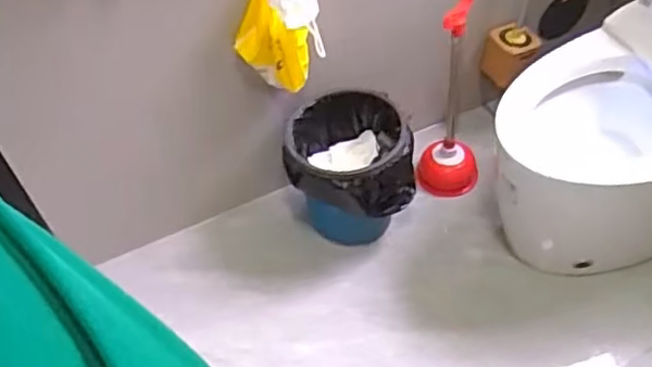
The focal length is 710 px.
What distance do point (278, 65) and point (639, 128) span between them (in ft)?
2.394

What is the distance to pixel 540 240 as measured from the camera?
1535mm

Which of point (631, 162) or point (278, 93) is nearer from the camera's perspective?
point (631, 162)

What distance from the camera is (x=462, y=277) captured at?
61.16 inches

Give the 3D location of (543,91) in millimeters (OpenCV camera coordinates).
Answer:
(441, -185, 1452)

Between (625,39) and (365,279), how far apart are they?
2.403ft

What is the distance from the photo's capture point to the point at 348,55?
1.607m

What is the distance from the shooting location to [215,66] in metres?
1.399

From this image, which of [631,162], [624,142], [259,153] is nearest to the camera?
[631,162]

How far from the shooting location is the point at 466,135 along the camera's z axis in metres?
1.815

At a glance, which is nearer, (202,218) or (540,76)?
(540,76)

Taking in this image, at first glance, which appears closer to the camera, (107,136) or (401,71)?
(107,136)

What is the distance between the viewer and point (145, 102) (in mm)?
1435

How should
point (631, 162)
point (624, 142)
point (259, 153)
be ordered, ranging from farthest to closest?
point (259, 153) > point (624, 142) > point (631, 162)

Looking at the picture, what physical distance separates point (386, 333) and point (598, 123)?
0.614 meters

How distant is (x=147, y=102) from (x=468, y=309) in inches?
31.31

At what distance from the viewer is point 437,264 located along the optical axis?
1578 millimetres

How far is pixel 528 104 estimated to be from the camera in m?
1.446

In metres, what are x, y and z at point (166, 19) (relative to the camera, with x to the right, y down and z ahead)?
(-0.289, -0.299, 1.326)

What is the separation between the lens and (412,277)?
5.146 feet

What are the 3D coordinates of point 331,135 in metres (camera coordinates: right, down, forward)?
(0.014, -0.105, 1.578)

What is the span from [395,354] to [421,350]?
0.056 m

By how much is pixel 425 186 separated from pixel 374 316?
0.380m
